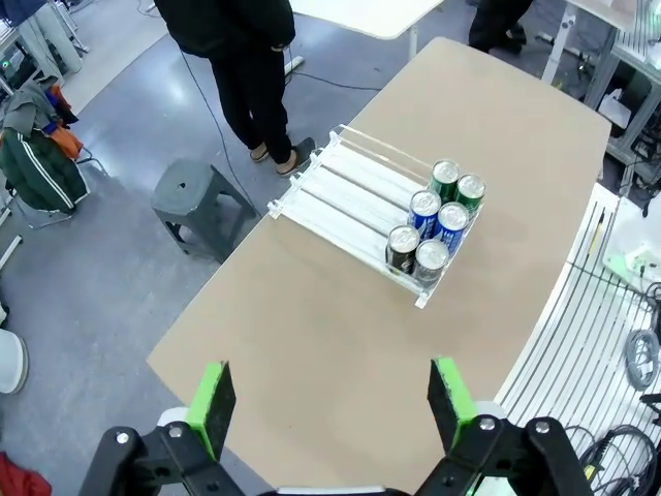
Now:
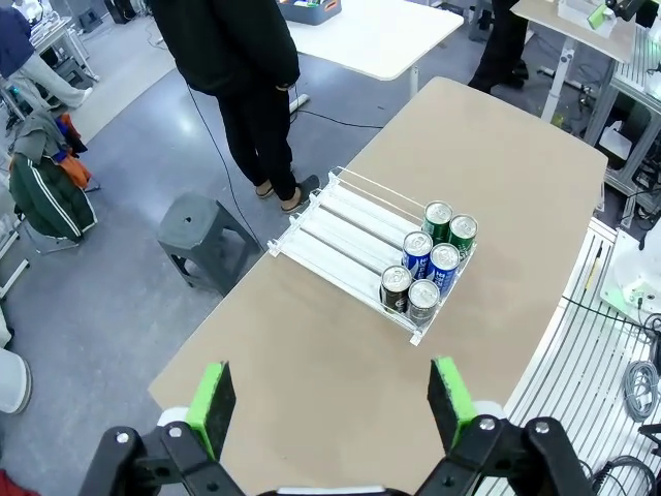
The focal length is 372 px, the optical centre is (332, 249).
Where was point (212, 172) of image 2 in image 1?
[206, 136]
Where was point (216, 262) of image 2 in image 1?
[212, 228]
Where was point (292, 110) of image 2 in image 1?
[287, 71]
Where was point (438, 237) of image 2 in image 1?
[445, 196]
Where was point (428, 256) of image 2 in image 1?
[435, 216]
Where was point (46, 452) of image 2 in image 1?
[46, 429]
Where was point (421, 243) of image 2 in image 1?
[429, 202]
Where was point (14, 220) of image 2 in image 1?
[6, 196]
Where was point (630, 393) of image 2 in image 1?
[632, 361]
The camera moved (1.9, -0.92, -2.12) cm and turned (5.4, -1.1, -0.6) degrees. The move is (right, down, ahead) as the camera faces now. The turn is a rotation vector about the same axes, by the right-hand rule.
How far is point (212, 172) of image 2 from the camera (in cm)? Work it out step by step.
In image 1: (206, 136)
Lens distortion: too large to triangulate
Depth by eye ≈ 222.9 cm
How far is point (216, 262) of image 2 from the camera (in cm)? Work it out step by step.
In image 1: (212, 228)
Lens distortion: small
Corrected for the turn = (212, 228) rotated by (-5.4, 1.1, 0.6) degrees = (220, 262)
Parallax in x = 220 − 216 = 4 px, too small to triangulate
Depth by eye ≈ 156.8 cm
